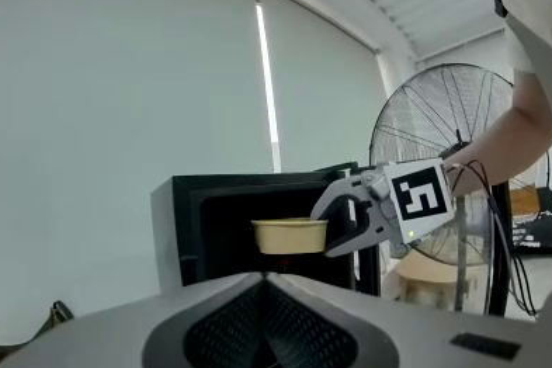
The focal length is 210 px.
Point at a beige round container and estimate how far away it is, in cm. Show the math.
Position in the image: (277, 235)
Edges: (256, 236), (325, 236)
Apparent span = 325 - 256 = 69 px
Physical span: about 10.2 cm
Depth = focal length * physical span / apparent span = 210 * 10.2 / 69 = 31.0 cm
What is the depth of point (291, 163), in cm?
118.9
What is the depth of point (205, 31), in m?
0.995
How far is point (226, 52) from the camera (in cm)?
105.0
